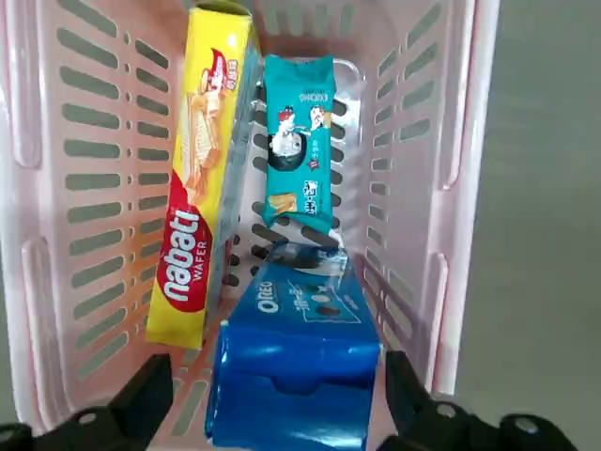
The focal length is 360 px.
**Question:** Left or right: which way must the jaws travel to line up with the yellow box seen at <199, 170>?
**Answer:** Left.

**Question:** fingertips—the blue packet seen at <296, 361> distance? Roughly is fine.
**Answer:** 2 cm.

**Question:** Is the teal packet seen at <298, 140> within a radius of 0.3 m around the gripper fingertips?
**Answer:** Yep.

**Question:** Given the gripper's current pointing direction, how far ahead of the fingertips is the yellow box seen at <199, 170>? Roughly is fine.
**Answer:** 6 cm.

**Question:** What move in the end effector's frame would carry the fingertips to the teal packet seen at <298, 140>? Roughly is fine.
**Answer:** Right: 1 cm; up: 10 cm; forward: 11 cm.

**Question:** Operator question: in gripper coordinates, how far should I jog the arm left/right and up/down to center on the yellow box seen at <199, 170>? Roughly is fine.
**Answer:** Left: 5 cm; up: 8 cm.

